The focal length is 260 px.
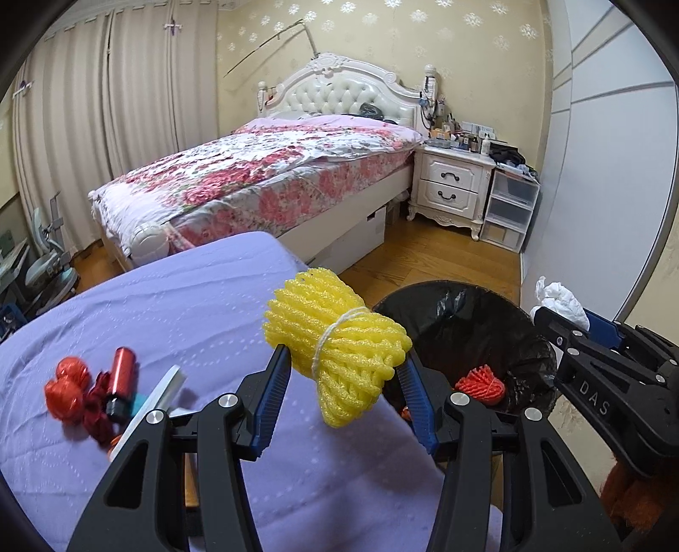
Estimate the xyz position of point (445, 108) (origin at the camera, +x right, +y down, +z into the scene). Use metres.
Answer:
(0.793, -1.369, 1.563)

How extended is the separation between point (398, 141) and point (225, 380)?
1.487 m

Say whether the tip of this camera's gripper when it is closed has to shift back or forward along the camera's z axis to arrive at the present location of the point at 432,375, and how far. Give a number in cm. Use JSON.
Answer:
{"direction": "back", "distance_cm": 4.2}

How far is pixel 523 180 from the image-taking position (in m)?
1.270

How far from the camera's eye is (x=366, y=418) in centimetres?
15.7

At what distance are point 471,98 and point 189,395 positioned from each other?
2.243 m

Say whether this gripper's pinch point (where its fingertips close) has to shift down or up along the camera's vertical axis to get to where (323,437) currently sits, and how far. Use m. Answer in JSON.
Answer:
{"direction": "down", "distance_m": 0.063}

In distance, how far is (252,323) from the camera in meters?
0.226

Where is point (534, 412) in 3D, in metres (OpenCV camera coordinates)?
(0.063, 0.042, 0.060)

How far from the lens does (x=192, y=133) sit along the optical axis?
2259 millimetres

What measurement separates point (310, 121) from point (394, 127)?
2.287ft

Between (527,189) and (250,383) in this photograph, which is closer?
(250,383)

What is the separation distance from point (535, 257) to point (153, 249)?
151.0 centimetres

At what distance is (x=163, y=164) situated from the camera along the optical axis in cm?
112.1

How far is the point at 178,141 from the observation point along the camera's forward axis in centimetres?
215.9

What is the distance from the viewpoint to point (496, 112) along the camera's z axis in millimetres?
1376

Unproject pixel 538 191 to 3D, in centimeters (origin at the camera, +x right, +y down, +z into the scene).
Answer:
(124.3, -59.8, 123.2)

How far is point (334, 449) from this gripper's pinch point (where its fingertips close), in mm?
69

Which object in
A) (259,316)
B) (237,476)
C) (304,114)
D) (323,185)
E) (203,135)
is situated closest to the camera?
(237,476)

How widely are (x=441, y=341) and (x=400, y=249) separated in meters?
1.210

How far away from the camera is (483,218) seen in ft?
5.098

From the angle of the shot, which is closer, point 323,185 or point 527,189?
point 323,185

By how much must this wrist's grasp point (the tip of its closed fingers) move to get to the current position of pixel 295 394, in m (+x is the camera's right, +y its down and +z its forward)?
(-0.034, 0.043, 0.041)

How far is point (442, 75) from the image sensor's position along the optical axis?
1.411m

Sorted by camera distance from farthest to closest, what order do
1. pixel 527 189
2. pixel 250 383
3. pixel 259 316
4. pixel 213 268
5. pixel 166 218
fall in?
1. pixel 527 189
2. pixel 166 218
3. pixel 213 268
4. pixel 259 316
5. pixel 250 383

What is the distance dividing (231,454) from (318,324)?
66 mm

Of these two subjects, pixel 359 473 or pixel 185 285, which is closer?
pixel 359 473
